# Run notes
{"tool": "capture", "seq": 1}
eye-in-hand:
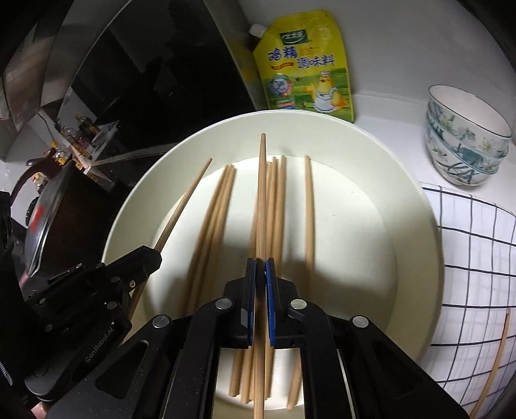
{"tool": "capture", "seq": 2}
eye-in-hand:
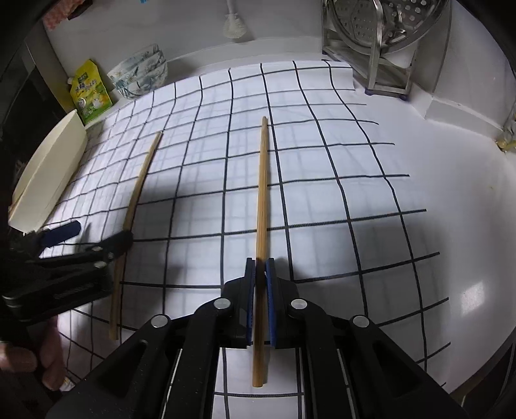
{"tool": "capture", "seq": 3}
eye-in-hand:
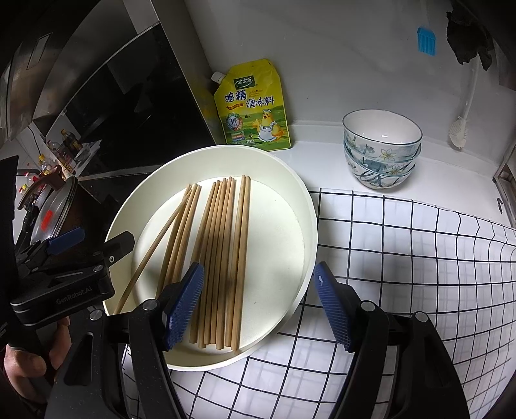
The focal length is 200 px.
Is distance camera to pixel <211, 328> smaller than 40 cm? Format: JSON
{"answer": true}

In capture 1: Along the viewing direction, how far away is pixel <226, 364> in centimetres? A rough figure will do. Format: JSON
{"answer_cm": 13}

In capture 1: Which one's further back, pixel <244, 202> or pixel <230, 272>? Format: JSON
{"answer": "pixel <244, 202>"}

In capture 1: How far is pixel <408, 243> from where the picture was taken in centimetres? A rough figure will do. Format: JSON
{"answer_cm": 11}

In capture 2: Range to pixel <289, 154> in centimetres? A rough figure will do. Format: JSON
{"answer_cm": 17}

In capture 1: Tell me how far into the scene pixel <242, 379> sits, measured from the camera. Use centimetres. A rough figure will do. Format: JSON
{"answer_cm": 12}

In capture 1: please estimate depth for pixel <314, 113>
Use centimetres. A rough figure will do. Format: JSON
{"answer_cm": 16}

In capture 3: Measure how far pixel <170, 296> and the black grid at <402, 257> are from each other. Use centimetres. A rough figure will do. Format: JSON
{"answer_cm": 26}

